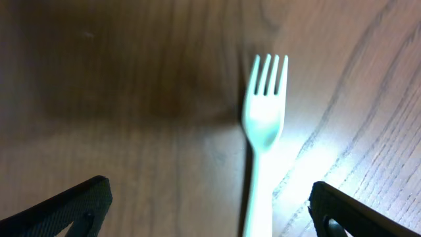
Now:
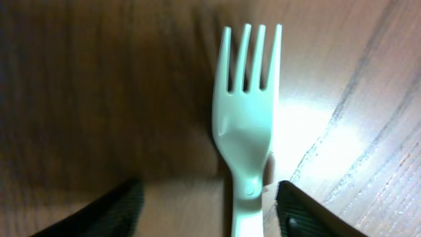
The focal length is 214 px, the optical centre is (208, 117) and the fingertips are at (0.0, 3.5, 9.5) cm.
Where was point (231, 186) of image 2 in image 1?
[251, 159]
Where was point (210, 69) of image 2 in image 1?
[244, 82]
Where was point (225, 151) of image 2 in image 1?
[249, 132]
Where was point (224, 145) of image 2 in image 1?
[249, 127]
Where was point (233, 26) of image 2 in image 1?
[260, 55]
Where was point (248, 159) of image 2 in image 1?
[263, 141]
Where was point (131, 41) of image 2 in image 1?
[199, 61]
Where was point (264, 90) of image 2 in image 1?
[276, 95]
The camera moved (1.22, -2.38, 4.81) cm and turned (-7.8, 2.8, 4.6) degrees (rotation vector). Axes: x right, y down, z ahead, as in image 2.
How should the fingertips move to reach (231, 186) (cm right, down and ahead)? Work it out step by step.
Same point in image 1: (251, 159)
Lens distortion: small
Corrected for the turn = (251, 159) rotated by (7.8, -2.8, -4.6) degrees = (242, 126)
Shift in y = 126 - 186 = -60 px
Pixels from centre = 126 - 117 = 9 px
Depth = (focal length × move down - pixels from centre × move ahead) / shift = (214 × (-2.38) - 9 × 4.81) / (-60) = (-509.32 - 43.29) / (-60) = -552.61 / (-60) = 9.2 cm
Right of the camera = (x - centre x) × depth / focal length = (231 - 208) × 9.2 / 214 = 1.0 cm
Down from the camera = (y - centre y) × depth / focal length = (186 - 117) × 9.2 / 214 = 3.0 cm
From the fingertips = (right, down, depth) - fingertips = (1.0, 3.0, 9.2) - (0.0, 3.5, 9.5) = (1.0, -0.5, -0.3) cm
Is that point where the fingertips would close? yes
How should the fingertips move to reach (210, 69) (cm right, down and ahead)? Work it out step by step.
Same point in image 1: (244, 82)
Lens distortion: small
Corrected for the turn = (244, 82) rotated by (7.8, -2.8, -4.6) degrees = (230, 49)
Shift in x = 230 - 210 = 20 px
Pixels from centre = 230 - 208 = 22 px
Depth = (focal length × move right - pixels from centre × move ahead) / shift = (214 × 1.22 - 22 × 4.81) / 20 = (261.08 - 105.82) / 20 = 155.26 / 20 = 7.8 cm
Right of the camera = (x - centre x) × depth / focal length = (210 - 208) × 7.8 / 214 = 0.1 cm
Down from the camera = (y - centre y) × depth / focal length = (69 - 117) × 7.8 / 214 = -1.7 cm
From the fingertips = (right, down, depth) - fingertips = (0.1, -1.7, 7.8) - (0.0, 3.5, 9.5) = (0.1, -5.2, -1.7) cm
Is that point where the fingertips would close? no
